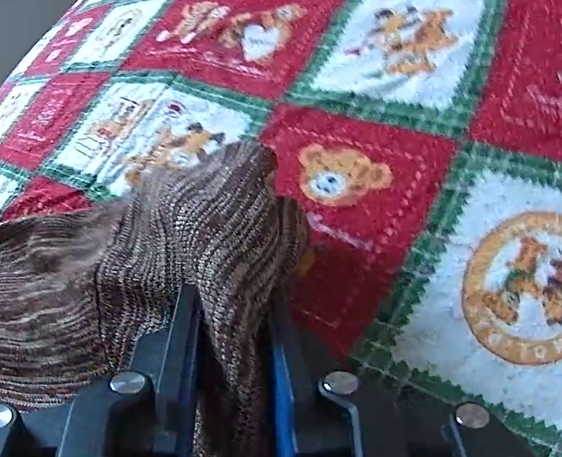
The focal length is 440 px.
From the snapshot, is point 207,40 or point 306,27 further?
point 207,40

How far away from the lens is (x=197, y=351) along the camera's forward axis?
0.094 meters

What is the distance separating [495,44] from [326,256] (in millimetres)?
119

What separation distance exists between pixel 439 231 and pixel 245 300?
0.252 ft

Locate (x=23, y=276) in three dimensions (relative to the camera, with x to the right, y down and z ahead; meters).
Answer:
(-0.110, 0.023, 0.163)

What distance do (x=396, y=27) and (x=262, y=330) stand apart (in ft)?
0.548

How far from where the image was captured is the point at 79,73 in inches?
12.27

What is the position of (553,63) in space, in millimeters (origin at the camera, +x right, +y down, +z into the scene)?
(116, -64, 146)

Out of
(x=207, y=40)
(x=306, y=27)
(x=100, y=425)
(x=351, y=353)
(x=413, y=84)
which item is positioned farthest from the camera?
(x=207, y=40)

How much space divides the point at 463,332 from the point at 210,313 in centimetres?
7.9

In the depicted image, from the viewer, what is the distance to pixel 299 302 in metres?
0.154

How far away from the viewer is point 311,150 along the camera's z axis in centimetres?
18.5

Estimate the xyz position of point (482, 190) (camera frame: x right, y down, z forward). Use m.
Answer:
(0.072, -0.012, 0.142)

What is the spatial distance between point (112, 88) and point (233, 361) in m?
0.247

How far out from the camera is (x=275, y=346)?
0.305 ft

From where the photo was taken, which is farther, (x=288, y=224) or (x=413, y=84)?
(x=413, y=84)

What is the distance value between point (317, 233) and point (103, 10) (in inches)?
13.64

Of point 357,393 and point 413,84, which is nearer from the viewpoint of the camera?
point 357,393

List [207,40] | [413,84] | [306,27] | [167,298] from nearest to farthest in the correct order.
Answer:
[167,298]
[413,84]
[306,27]
[207,40]

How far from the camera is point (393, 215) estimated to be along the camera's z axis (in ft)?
0.508

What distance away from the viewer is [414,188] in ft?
0.510

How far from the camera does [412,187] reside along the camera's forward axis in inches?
6.15

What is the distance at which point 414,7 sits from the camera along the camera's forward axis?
19.5 centimetres
